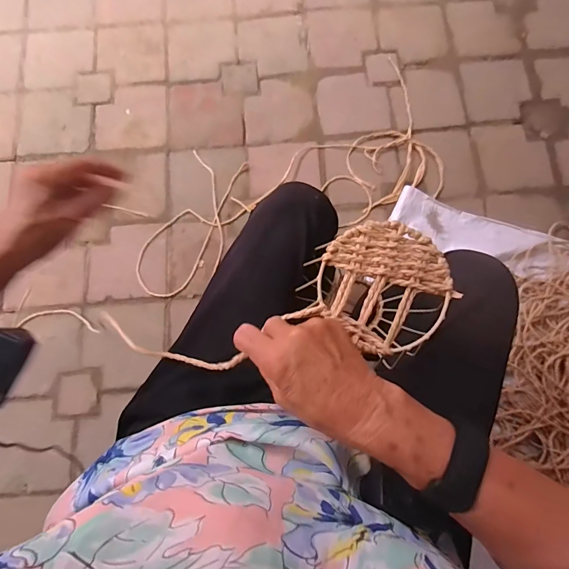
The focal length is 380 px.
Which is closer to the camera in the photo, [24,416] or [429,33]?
[24,416]

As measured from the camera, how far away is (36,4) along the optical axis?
3.717ft

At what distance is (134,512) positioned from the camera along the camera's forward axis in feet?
0.735

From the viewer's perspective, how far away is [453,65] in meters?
1.095

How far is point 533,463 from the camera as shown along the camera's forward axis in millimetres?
842

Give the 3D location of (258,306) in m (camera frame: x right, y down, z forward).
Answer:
(-0.029, 0.025, 0.432)

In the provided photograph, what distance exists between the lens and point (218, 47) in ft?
3.582

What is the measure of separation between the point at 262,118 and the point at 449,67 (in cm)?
56.4

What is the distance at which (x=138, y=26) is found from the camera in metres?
1.111

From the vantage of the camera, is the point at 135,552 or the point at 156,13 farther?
the point at 156,13

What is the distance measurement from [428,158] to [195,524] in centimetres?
101.6

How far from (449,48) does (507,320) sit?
1.006m

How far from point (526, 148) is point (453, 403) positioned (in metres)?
0.898

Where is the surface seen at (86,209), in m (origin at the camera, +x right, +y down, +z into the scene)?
(-0.189, -0.072, 0.362)

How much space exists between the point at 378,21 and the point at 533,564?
1.306 m

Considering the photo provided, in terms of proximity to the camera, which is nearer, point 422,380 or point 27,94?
point 422,380

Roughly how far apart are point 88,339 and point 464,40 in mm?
1313

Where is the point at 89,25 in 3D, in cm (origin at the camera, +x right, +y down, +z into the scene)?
(-57.3, -76.1, 111.6)

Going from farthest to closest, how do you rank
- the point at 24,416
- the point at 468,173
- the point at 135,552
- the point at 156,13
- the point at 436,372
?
the point at 156,13 > the point at 468,173 > the point at 24,416 > the point at 436,372 > the point at 135,552

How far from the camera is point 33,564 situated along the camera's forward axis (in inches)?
7.42

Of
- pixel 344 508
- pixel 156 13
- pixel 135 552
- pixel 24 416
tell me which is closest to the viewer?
pixel 135 552

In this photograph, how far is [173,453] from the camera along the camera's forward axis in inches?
12.27

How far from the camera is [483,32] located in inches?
44.07
